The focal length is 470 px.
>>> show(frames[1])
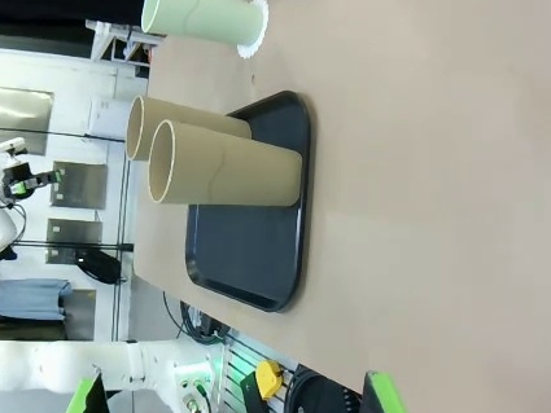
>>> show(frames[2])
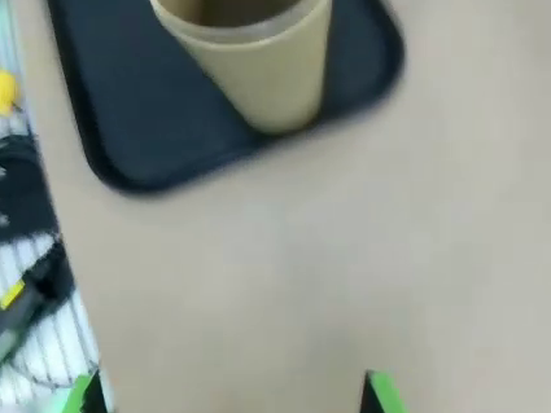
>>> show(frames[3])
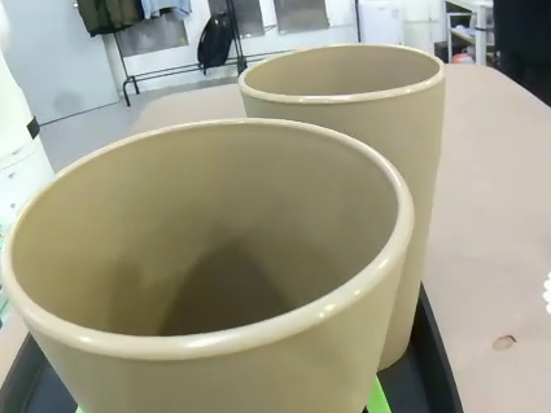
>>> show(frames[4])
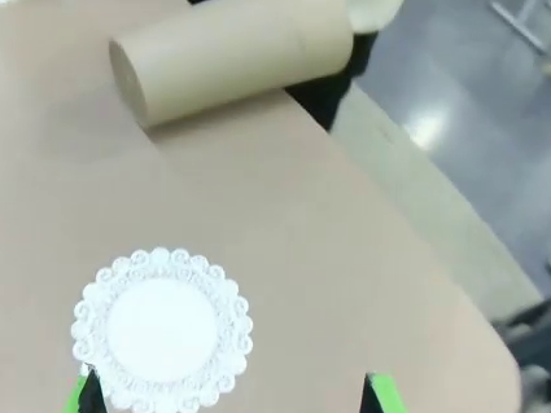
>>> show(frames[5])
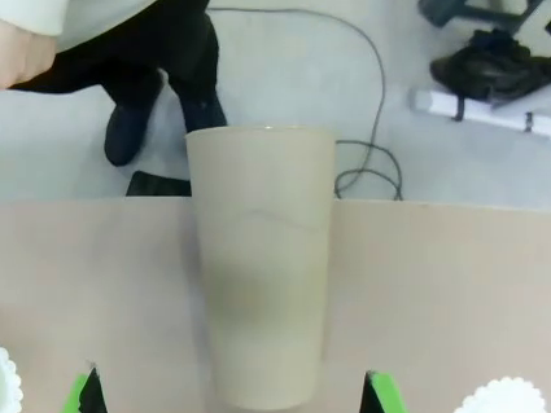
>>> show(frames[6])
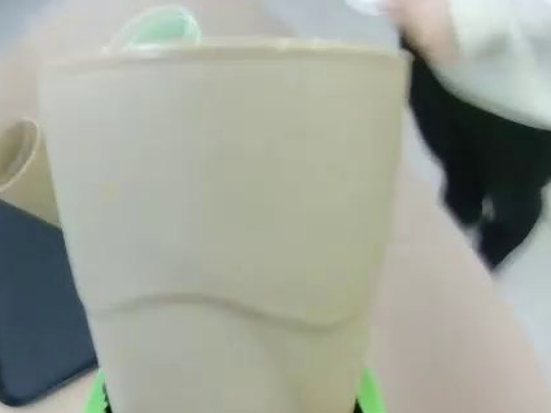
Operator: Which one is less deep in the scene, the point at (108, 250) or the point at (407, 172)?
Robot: the point at (108, 250)
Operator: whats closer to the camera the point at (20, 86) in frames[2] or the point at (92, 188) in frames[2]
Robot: the point at (92, 188) in frames[2]
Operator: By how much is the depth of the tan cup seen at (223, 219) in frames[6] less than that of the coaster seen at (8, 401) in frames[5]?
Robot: 24 cm
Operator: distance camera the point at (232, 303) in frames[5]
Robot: 24 cm
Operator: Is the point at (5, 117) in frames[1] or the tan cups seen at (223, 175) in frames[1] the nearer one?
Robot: the tan cups seen at (223, 175) in frames[1]
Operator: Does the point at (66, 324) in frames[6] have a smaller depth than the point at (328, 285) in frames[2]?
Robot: no
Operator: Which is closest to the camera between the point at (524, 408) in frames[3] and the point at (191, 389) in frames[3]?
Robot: the point at (191, 389) in frames[3]
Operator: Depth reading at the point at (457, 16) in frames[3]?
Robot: 299 cm
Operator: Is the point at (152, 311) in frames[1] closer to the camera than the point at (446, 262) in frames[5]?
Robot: no
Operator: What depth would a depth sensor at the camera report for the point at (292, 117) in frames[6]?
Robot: 7 cm
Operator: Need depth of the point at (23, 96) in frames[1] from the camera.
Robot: 385 cm
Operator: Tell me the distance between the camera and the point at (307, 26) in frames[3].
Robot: 378 cm
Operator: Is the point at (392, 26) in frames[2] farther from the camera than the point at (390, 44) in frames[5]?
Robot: no
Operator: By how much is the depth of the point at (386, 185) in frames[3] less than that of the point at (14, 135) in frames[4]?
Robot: 20 cm
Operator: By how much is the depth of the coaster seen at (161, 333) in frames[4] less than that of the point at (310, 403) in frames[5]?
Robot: 8 cm
